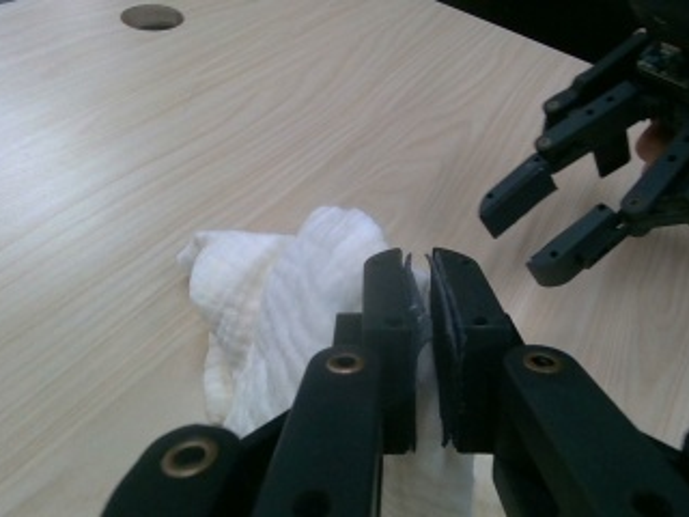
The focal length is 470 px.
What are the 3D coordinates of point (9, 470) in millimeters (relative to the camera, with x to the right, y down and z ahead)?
(-122, 77, 177)

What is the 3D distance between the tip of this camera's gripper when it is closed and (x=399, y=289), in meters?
0.023

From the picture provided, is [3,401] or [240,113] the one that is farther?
[240,113]

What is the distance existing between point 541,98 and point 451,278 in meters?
0.366

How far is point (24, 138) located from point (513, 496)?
1.079ft

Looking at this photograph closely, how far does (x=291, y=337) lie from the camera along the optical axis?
0.467 feet

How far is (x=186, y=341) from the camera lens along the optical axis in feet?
0.708

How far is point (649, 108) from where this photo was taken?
8.08 inches

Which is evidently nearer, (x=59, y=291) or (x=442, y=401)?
(x=442, y=401)

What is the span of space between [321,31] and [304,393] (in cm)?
42.4

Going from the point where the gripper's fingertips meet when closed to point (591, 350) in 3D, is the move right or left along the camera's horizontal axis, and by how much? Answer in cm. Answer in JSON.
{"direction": "right", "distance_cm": 11.1}

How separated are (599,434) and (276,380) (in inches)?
3.93

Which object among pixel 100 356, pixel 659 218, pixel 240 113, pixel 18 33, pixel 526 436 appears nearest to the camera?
pixel 526 436

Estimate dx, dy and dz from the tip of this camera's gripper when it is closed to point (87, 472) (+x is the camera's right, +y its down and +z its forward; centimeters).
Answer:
(-11.2, 7.2, 6.6)

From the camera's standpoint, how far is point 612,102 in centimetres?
20.8

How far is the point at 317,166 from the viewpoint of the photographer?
303 millimetres

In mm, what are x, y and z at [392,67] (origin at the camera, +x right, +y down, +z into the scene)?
(42, -163, 396)

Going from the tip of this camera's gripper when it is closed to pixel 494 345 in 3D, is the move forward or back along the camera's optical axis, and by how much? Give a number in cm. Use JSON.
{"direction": "back", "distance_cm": 3.7}

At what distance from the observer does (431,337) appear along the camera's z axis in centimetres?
9.4

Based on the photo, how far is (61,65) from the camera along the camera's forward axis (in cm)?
34.5

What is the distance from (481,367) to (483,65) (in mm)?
407

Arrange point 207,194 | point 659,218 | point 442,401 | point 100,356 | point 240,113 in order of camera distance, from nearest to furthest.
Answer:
point 442,401
point 659,218
point 100,356
point 207,194
point 240,113

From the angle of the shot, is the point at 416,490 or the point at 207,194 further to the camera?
the point at 207,194

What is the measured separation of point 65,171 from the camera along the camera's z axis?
27.7cm

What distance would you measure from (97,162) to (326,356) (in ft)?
0.872

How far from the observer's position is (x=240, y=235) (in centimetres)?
21.2

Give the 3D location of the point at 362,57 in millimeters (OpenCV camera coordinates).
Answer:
(16, -174, 403)
